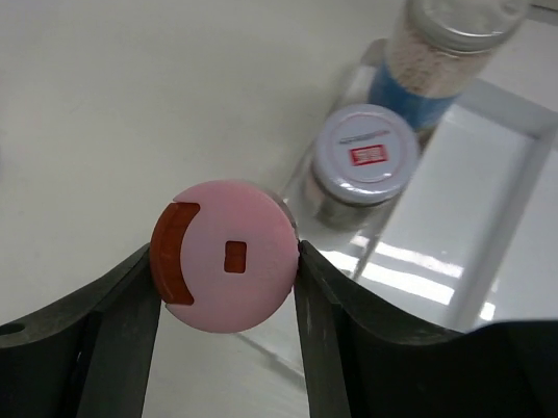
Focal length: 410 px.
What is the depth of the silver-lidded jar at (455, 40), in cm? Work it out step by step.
Actual size ≈ 5.3 cm
Endpoints: (403, 8), (488, 60)
Apparent size = √((488 - 403)² + (60 - 8)²) = 100 px
Distance from the camera = focal length × actual size / apparent size = 410 × 5.3 / 100 = 21.7 cm
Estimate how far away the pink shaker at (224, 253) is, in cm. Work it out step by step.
Actual size ≈ 4.6 cm
Endpoints: (224, 181), (224, 332)
Apparent size = 332 - 181 = 151 px
Distance from the camera = focal length × actual size / apparent size = 410 × 4.6 / 151 = 12.5 cm
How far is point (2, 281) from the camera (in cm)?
33.4
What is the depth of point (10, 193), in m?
0.355
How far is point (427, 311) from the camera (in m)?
0.305
